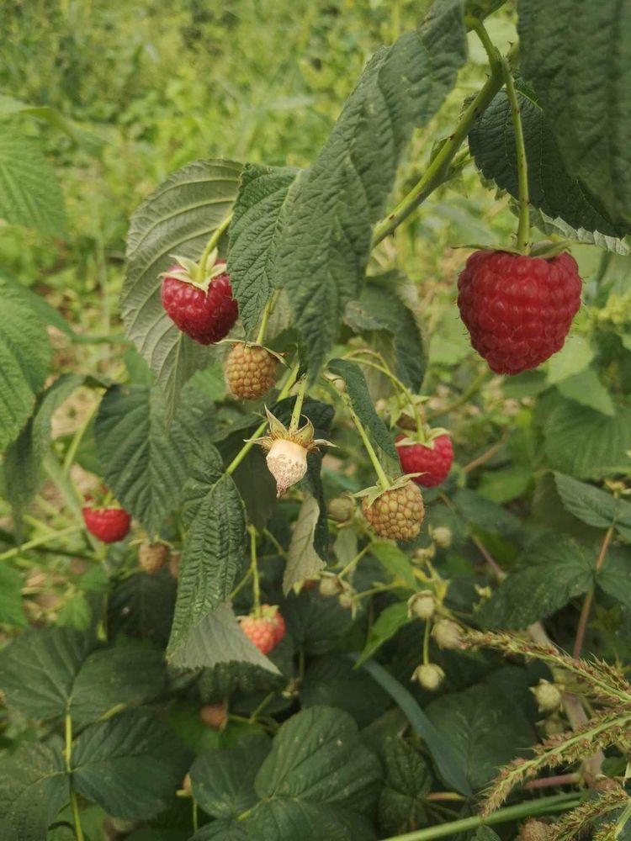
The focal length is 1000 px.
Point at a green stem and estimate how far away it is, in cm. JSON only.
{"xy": [441, 158], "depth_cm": 17.7}
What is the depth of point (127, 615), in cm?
29.8
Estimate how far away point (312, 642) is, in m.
0.297
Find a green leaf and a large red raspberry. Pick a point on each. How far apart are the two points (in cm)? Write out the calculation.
Green leaf: at (153, 256), depth ~ 22.2 cm
Large red raspberry: at (517, 306), depth ~ 18.5 cm
Gap across the image ~ 7.5 cm
Depth gap = 22.2 - 18.5 = 3.7 cm
Straight-line distance = sqrt(gap across the image**2 + depth gap**2) = sqrt(7.5**2 + 3.7**2) = 8.4 cm
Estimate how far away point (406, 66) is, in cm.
15.1
